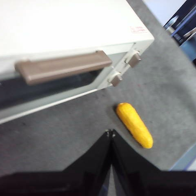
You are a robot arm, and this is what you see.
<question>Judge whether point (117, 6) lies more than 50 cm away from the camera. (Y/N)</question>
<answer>N</answer>
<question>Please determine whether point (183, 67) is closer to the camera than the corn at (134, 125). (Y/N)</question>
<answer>N</answer>
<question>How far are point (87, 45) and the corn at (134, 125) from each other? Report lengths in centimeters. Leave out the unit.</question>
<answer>27.2</answer>
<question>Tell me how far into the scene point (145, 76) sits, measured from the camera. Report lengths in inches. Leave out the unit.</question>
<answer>25.7</answer>
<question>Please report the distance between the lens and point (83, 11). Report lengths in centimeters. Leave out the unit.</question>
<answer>29.7</answer>
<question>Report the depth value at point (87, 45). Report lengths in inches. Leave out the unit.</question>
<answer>10.3</answer>
